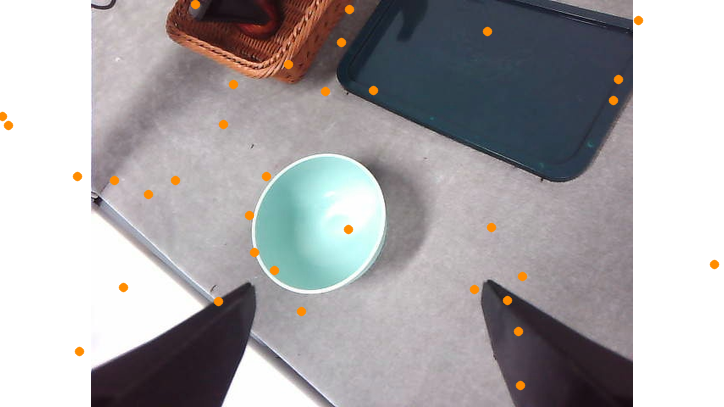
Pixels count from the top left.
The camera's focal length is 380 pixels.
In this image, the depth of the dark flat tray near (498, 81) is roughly 361 millimeters.
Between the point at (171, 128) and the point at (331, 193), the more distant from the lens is the point at (171, 128).
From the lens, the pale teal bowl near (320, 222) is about 374 millimeters away.
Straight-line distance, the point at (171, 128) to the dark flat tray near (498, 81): 384 millimeters.
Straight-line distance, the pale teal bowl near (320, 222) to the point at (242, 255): 90 millimeters.
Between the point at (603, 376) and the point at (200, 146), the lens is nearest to the point at (603, 376).
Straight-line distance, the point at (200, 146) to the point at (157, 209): 87 millimeters.
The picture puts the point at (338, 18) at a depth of 438 millimeters.
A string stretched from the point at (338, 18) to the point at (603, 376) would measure 447 millimeters.
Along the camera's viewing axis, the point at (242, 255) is 390 millimeters out.
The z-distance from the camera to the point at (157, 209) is 441 millimeters.
